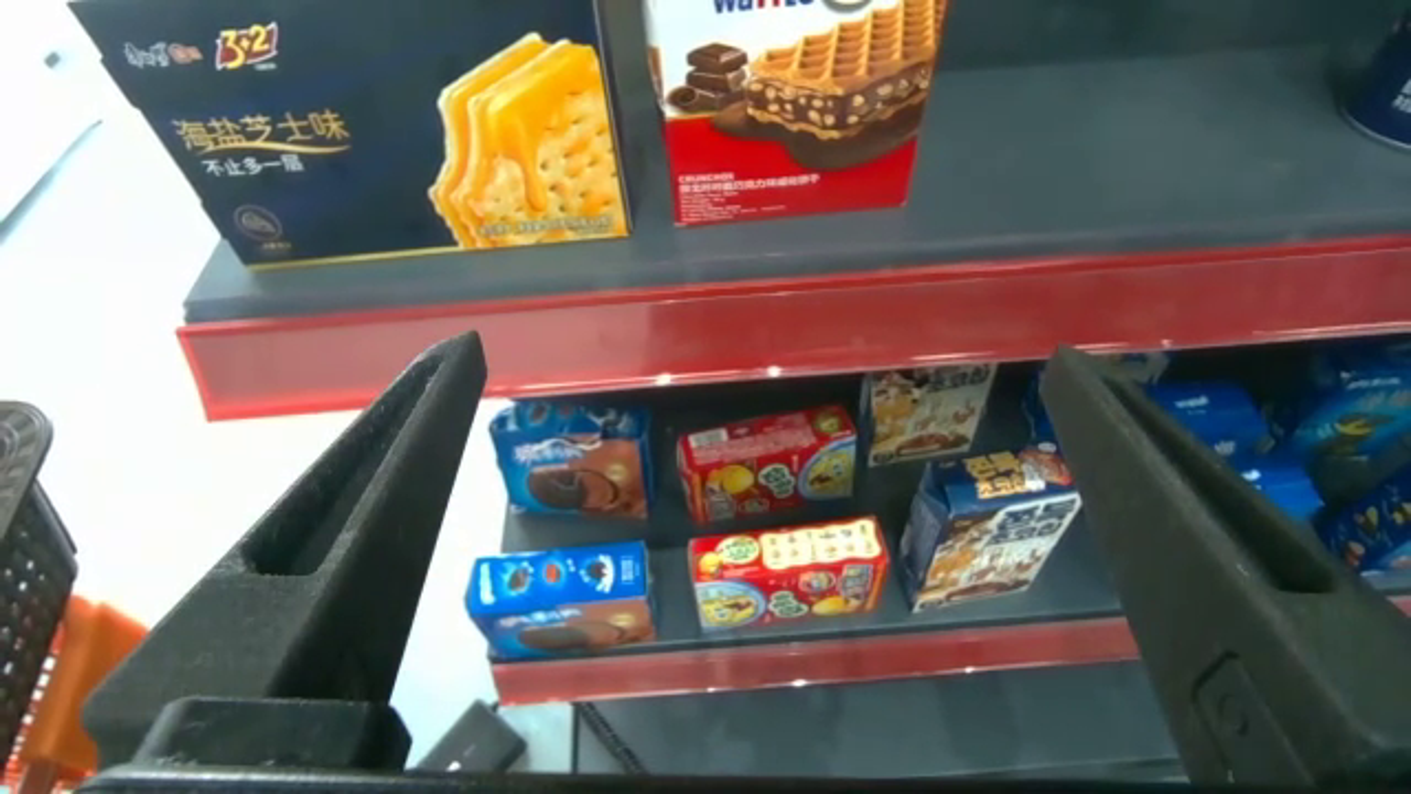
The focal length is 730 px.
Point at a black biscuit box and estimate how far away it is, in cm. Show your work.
Pixel: (364, 133)
Edge pixels: (157, 132), (611, 132)
Apparent size = 611 - 157 = 454 px
Physical size ≈ 15.7 cm
Distance = focal length × physical size / apparent size = 730 × 15.7 / 454 = 25.2 cm
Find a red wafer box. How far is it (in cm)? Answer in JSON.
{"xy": [794, 100], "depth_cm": 25.8}
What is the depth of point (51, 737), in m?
0.32
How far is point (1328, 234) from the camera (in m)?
0.29
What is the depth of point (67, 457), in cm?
139.1
